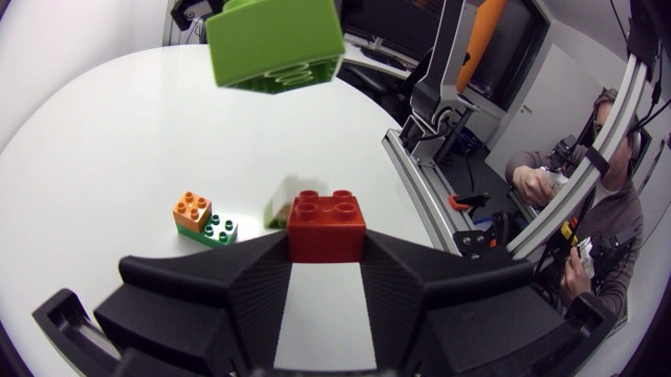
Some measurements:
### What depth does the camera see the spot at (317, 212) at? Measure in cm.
~10.6cm.

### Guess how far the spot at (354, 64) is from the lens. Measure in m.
~1.164m.

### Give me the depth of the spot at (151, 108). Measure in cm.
~35.7cm.

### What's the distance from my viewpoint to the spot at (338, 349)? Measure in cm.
~18.3cm.

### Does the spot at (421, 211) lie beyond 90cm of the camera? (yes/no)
No.

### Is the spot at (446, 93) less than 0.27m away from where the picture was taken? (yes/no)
No.

